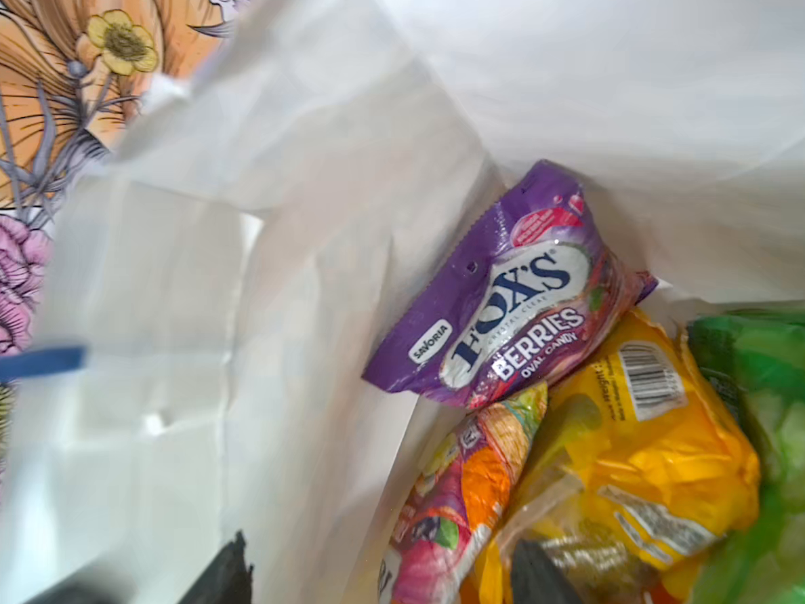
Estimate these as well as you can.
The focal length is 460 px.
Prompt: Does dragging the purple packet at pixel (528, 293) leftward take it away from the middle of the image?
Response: no

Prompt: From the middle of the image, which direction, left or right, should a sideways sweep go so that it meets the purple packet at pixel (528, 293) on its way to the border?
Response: right

